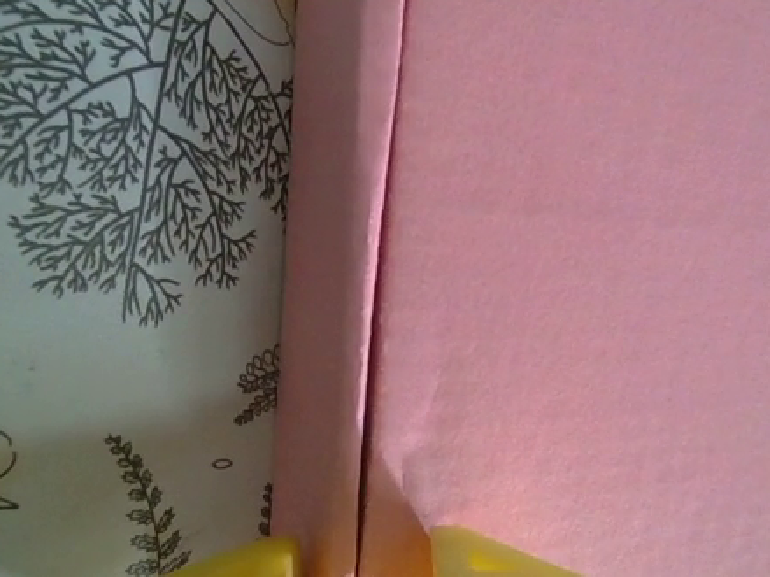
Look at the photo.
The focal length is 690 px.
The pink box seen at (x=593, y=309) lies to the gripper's right.
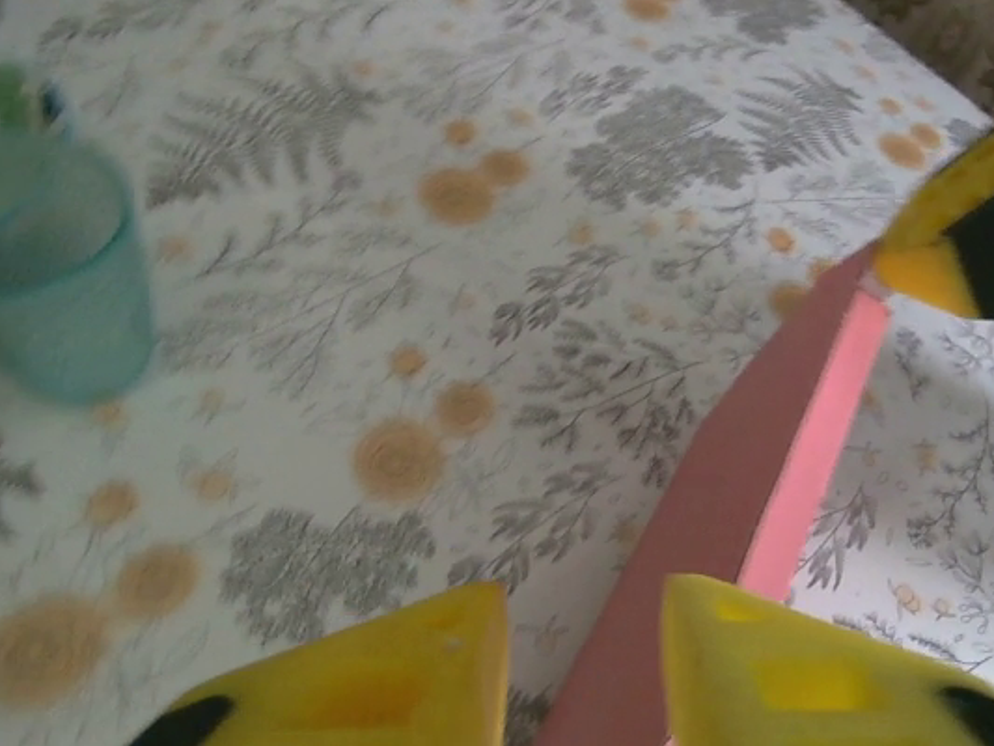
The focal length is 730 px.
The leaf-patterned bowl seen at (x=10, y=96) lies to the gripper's left.
